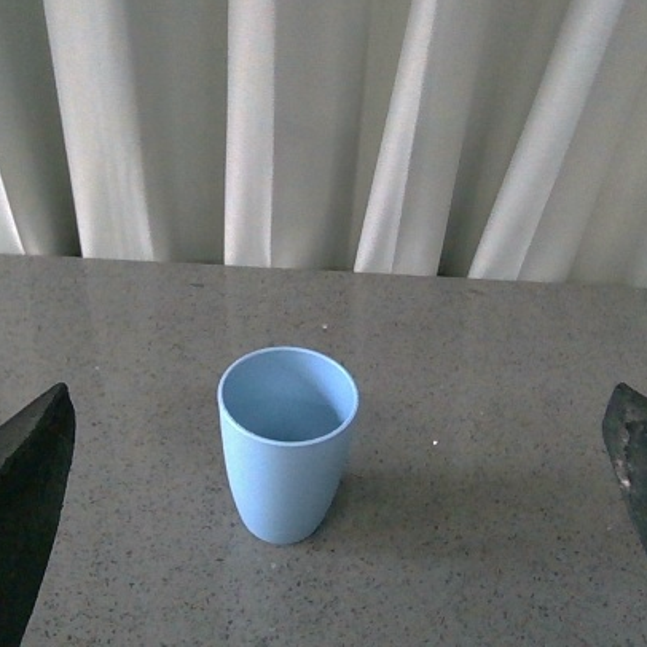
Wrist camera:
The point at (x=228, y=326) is 0 millimetres above the table.
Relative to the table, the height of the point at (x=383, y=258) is 20 millimetres.
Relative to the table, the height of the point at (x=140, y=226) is 47 millimetres.
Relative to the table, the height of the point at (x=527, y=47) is 232 millimetres.
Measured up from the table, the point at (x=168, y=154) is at 118 millimetres.
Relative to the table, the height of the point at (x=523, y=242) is 50 millimetres.
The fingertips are 278 millimetres off the table.
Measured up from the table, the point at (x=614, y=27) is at 259 millimetres.
